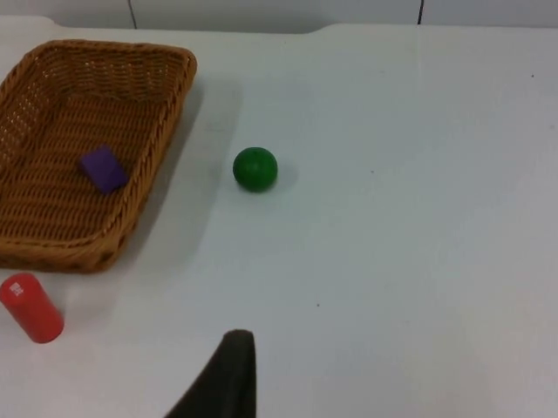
Tell me how far it is between the basket at (76, 96) and the purple block at (99, 163). Report lengths in inches. Answer: 6.9
Width across the purple block, please. Report lengths in inches. Answer: 1.2
The green ball and the red cylinder: which is further from the camera? Answer: green ball
Tell me if the green ball is wider than 1 inch. Answer: yes
Can you tell me which is farther away, the basket or the purple block? Answer: basket
